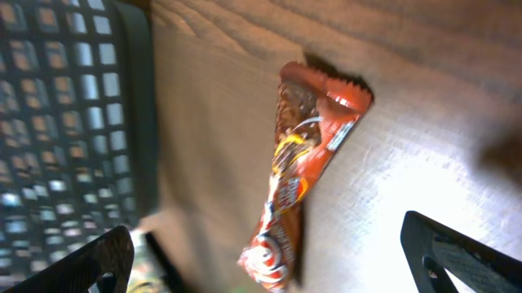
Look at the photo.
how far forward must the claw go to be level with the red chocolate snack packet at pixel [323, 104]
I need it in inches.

2.5 in

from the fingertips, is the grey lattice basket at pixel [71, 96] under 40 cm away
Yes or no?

Yes

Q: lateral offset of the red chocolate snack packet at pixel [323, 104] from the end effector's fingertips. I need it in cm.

3.3 cm to the right

